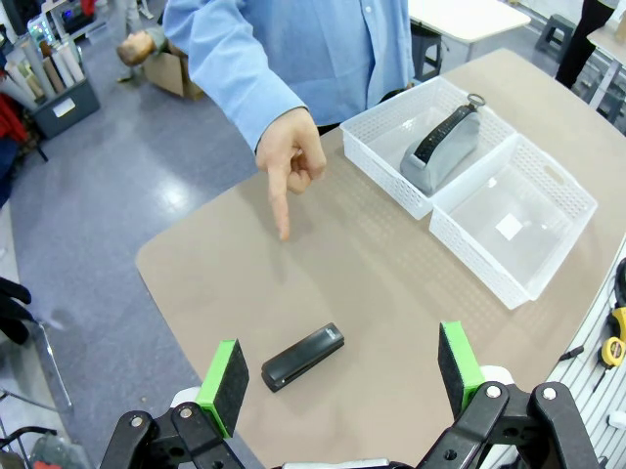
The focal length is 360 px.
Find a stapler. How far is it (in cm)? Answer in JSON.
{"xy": [301, 357], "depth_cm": 43.3}
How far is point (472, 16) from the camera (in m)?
1.045
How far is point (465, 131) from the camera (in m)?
0.613
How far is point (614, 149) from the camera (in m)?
0.697
